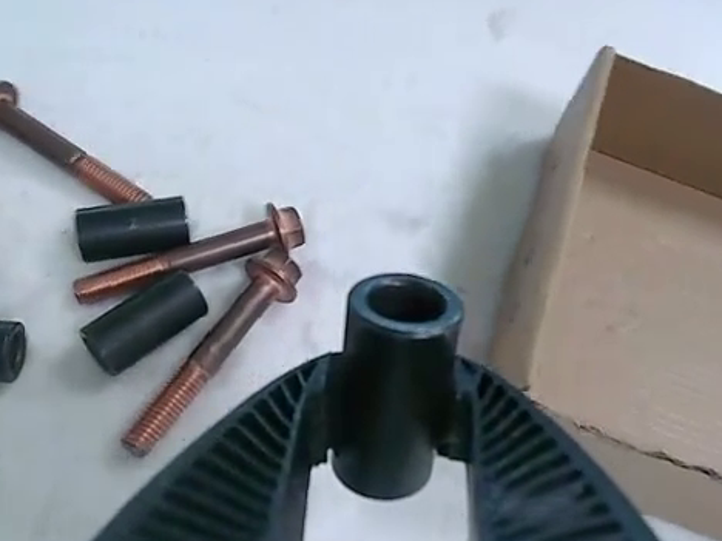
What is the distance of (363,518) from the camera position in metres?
0.20

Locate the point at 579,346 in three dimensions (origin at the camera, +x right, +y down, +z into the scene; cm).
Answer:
(7.6, 2.6, 23.6)

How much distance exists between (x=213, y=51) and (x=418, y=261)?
0.12 m

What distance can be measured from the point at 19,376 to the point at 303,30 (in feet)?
0.57

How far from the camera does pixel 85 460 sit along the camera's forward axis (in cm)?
20.0

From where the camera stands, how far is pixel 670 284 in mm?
255

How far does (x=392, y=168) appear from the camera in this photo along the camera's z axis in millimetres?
267

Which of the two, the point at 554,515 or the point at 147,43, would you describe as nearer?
the point at 554,515

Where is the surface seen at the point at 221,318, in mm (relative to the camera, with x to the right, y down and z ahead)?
(-43, 15, 219)

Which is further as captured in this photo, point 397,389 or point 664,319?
point 664,319

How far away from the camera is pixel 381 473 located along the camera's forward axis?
124 mm

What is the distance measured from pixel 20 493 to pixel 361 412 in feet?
0.40

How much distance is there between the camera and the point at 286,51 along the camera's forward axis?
0.952 ft

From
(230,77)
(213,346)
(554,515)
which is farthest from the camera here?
(230,77)

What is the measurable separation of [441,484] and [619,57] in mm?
163

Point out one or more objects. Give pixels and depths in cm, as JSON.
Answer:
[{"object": "cardboard box", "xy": [576, 191], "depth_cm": 21.0}, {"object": "black sleeve", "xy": [404, 336], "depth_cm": 11.1}]

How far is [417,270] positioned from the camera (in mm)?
246

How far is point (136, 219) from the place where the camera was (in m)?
0.22
